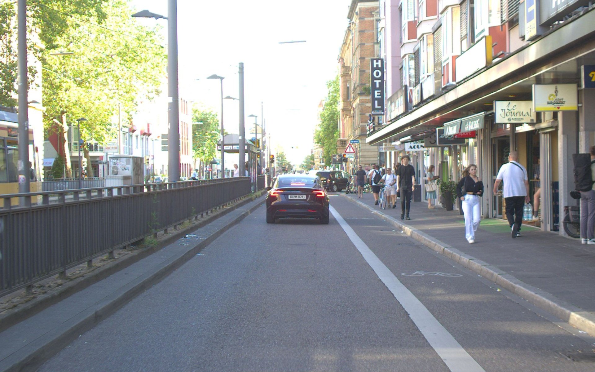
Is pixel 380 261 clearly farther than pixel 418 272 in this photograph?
Yes

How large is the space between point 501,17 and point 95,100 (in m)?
55.6

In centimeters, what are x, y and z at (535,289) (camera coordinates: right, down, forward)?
(318, 141, 1409)

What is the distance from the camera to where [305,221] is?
30.0m

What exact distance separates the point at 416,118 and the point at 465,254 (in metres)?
26.8

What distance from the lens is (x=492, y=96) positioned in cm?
2472

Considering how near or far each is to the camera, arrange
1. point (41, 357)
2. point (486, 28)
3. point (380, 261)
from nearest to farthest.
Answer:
point (41, 357)
point (380, 261)
point (486, 28)

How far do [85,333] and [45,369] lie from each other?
157 centimetres

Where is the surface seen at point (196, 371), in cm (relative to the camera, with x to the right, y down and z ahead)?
(-76, 145, 818)

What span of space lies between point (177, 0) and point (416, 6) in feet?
83.1

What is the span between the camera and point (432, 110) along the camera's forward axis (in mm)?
38494

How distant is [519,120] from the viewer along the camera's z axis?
2281cm

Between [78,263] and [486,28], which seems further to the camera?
[486,28]

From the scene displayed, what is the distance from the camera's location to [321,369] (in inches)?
328

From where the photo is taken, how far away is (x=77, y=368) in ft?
27.3

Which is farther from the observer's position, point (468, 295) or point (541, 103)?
point (541, 103)

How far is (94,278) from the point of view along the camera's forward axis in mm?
12735

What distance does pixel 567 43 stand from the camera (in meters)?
16.6

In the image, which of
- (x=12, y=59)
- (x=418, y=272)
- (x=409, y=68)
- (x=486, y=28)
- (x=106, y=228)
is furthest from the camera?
(x=12, y=59)

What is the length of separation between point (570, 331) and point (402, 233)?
738 inches

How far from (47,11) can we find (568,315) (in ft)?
156

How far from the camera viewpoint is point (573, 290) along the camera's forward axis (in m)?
13.8

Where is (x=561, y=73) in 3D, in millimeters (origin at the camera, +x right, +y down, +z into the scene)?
(4451, -1801, 17731)
